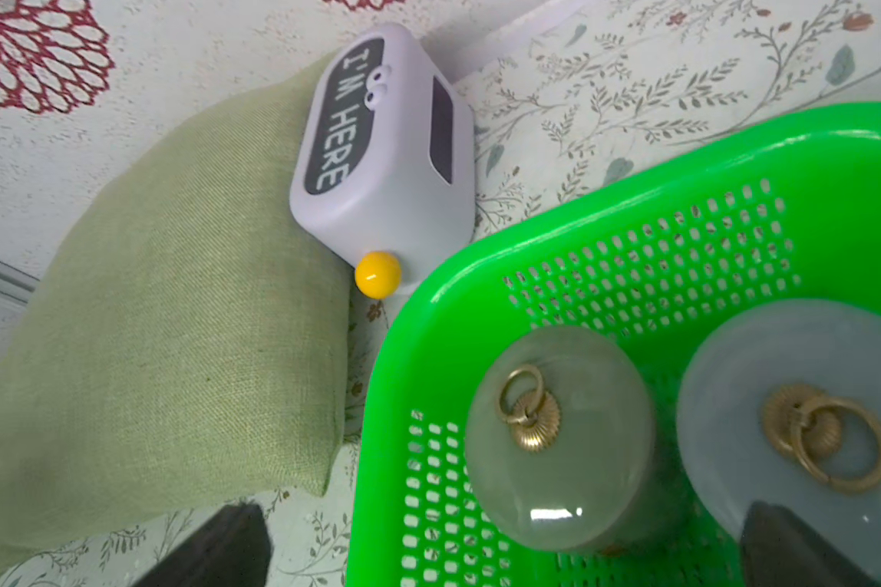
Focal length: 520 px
Is the green pillow near (164,397) beyond where the jaws end up after a 10 cm advance along their pointing direction?
Yes
Say whether the small yellow ball near (379,272) is less than 20 cm from the pincer tips.
No
Sideways adjustment for the green pillow near (164,397) in centimetres? A rough figure will do.
22 cm to the left
